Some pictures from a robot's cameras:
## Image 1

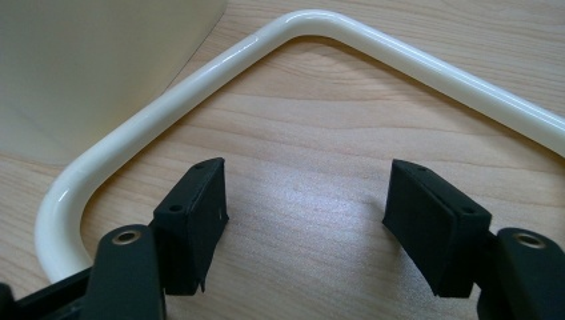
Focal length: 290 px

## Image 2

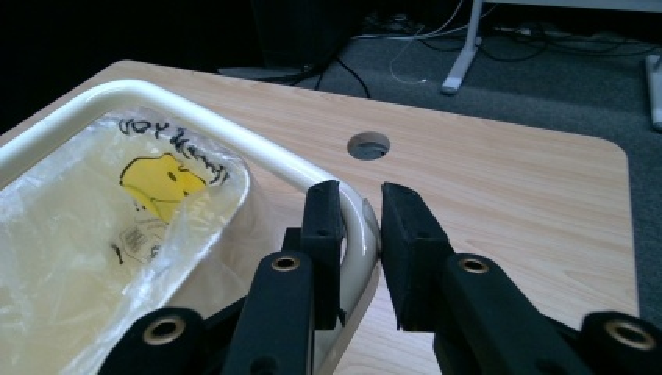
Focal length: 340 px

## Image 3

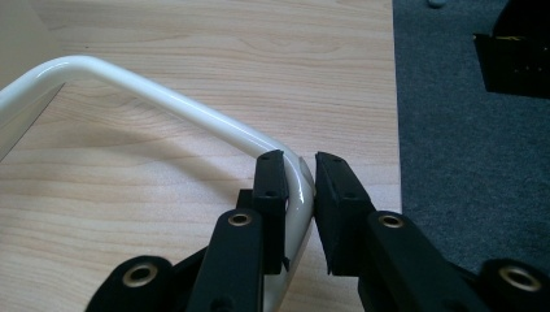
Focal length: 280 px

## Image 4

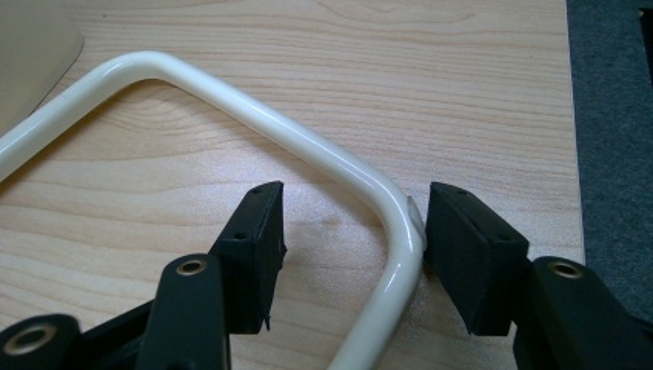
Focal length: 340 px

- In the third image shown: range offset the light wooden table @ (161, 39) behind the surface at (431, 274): 6.9 inches
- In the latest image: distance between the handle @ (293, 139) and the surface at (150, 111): 3.1 inches
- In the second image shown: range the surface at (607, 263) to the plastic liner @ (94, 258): 15.9 inches
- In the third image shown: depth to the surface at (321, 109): 7.1 inches
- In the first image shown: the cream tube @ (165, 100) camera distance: 4.8 inches
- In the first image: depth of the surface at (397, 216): 3.5 inches
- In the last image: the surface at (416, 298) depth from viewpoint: 4.0 inches
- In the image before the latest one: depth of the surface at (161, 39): 8.9 inches
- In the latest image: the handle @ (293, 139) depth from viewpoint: 4.7 inches
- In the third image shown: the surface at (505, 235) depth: 30.2 inches
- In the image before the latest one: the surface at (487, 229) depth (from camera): 30.6 inches
